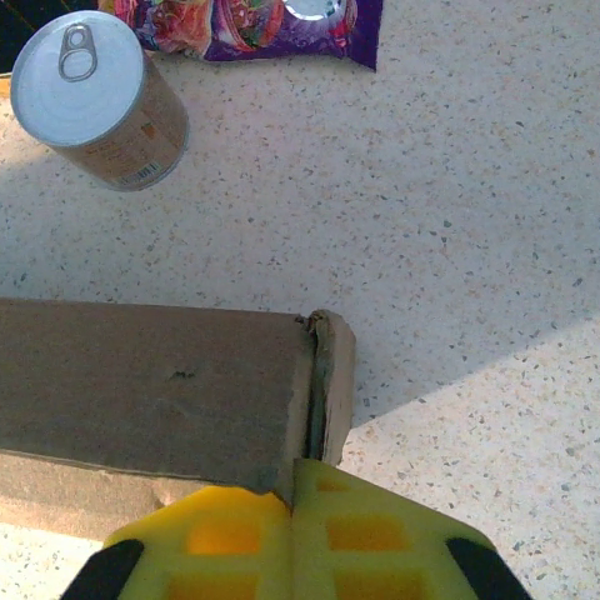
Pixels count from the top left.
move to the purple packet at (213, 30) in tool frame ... 4.5 centimetres to the left, then 9.1 centimetres up, then 25.8 centimetres forward
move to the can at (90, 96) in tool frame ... 10.1 centimetres to the left, then 5.8 centimetres up, then 19.9 centimetres forward
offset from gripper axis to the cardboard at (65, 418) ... 3.9 centimetres to the left, then 1.8 centimetres up
